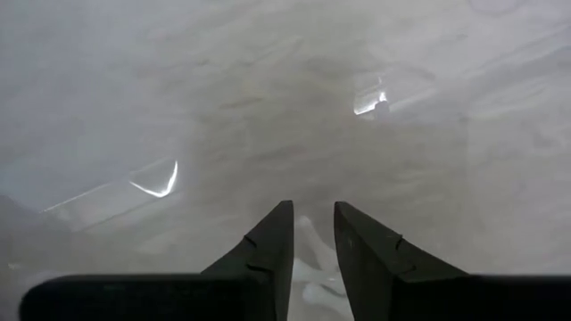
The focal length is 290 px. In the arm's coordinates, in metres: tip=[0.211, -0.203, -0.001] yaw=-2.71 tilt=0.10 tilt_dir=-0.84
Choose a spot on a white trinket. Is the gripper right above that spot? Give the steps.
White trinket: pixel (323, 259)
Spot straight below the gripper: (313, 207)
Error right in the picture ≈ 0.005 m
Error up in the picture ≈ -0.023 m
Picture right, in the arm's axes = (cos(yaw), sin(yaw)) = (cos(-2.71), sin(-2.71)) = (-0.908, -0.418)
Picture up, in the arm's axes = (-sin(yaw), cos(yaw)) = (0.418, -0.908)
Move = error right × picture right + error up × picture up = 0.005 × (-0.908, -0.418) + (-0.023) × (0.418, -0.908) = (-0.014, 0.019) m
New position = tip + move = (0.211, -0.203) + (-0.014, 0.019) = (0.197, -0.184) m
Length of the move = √((-0.014)² + 0.019²) = 0.024 m
Lined up (within 0.02 m)? 0.024 ≥ 0.02, so no
